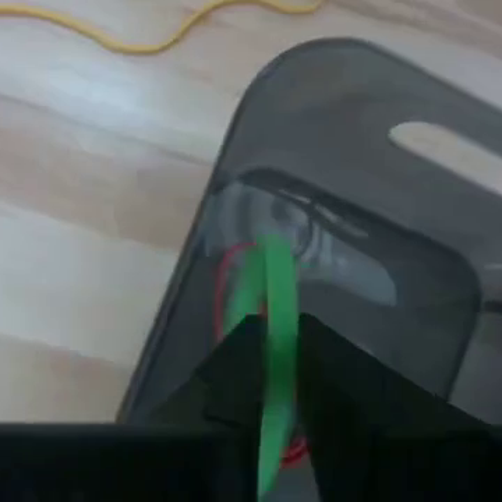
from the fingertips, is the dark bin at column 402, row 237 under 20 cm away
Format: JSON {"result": true}
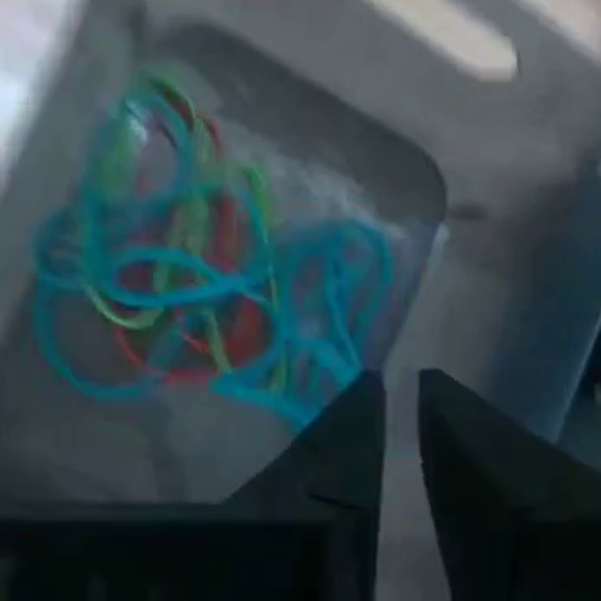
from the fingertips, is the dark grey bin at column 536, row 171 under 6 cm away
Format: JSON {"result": false}
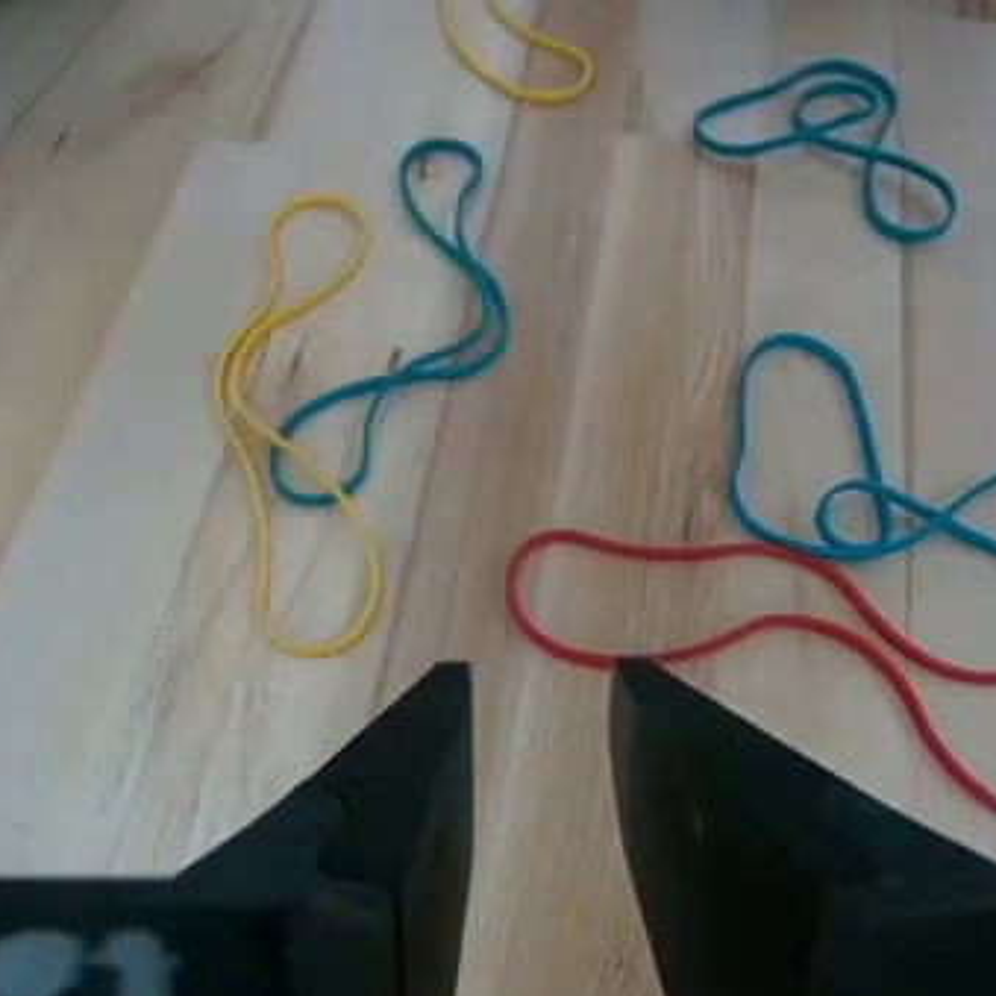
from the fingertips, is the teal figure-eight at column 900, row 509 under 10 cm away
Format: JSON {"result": false}
